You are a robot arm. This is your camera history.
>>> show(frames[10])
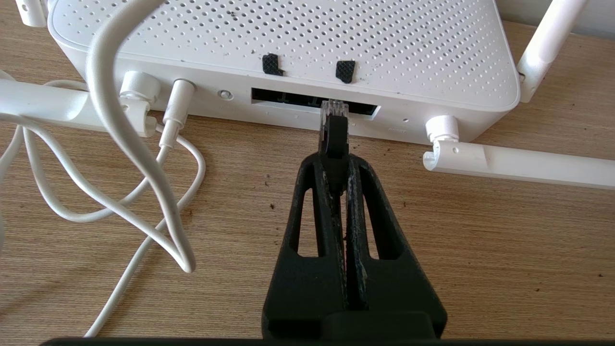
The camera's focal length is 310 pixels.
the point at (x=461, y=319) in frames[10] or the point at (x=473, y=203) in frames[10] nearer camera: the point at (x=461, y=319) in frames[10]
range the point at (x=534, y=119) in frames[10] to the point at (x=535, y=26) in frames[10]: 87 millimetres
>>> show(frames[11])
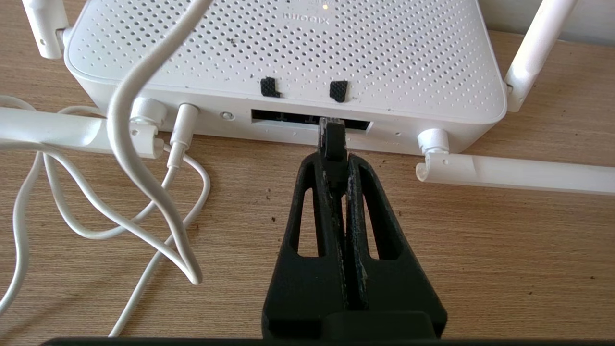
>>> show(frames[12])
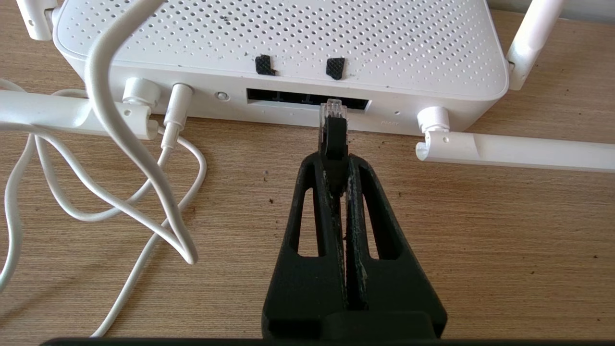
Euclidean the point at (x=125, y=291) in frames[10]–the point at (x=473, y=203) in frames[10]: 157 millimetres
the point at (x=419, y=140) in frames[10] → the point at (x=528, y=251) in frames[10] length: 73 millimetres
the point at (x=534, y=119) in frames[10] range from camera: 183 millimetres
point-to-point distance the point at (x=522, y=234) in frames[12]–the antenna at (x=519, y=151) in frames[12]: 42 millimetres
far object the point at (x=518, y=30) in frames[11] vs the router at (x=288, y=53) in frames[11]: the point at (x=518, y=30) in frames[11]
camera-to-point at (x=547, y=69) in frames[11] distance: 211 millimetres
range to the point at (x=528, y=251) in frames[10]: 148 millimetres
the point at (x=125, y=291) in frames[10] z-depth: 116 millimetres
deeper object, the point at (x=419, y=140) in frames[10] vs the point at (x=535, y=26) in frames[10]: the point at (x=535, y=26) in frames[10]
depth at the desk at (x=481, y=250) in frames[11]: 152 millimetres
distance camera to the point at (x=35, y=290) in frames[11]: 123 millimetres
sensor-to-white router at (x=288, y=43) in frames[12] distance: 136 millimetres
